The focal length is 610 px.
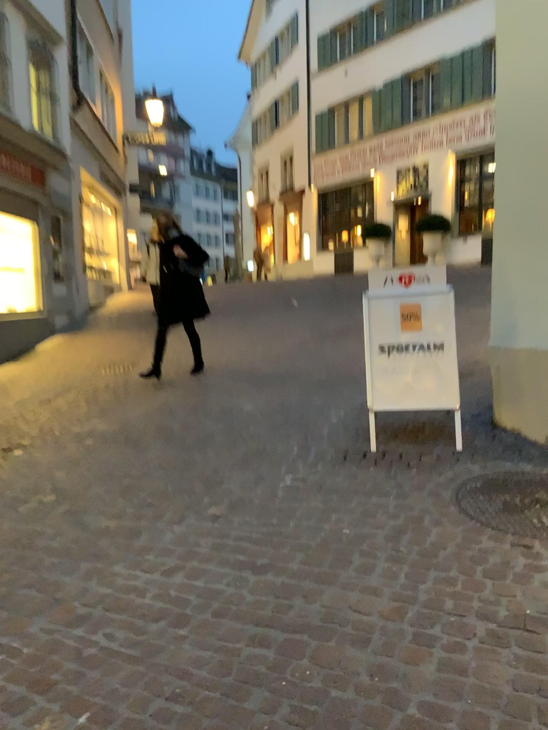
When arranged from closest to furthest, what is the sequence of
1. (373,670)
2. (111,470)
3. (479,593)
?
1. (373,670)
2. (479,593)
3. (111,470)

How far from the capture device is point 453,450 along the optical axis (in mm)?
3521

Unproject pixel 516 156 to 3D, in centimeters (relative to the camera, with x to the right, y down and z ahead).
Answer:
(148, -121, 367)

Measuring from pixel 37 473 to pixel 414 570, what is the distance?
2432 millimetres

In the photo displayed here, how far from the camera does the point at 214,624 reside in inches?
81.2

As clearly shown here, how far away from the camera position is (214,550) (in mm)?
2580

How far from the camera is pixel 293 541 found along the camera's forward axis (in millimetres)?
2596

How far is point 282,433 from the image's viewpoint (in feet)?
13.4

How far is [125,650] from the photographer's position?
1979mm

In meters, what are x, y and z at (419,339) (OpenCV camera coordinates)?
(0.89, -0.11, 3.68)

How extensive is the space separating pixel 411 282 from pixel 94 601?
2517 mm

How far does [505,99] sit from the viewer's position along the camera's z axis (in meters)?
3.63

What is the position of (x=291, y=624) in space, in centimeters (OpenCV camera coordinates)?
(6, 90, 203)

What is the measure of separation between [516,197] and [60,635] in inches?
132

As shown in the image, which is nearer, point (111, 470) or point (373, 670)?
point (373, 670)

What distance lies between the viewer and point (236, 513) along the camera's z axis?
9.65 feet

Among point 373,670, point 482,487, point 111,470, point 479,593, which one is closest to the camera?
point 373,670

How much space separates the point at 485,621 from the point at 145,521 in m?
1.62

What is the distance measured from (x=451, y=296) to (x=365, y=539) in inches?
69.9

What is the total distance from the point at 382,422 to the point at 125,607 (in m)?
2.15

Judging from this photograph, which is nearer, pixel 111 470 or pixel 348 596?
pixel 348 596

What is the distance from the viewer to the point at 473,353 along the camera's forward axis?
12.9 ft
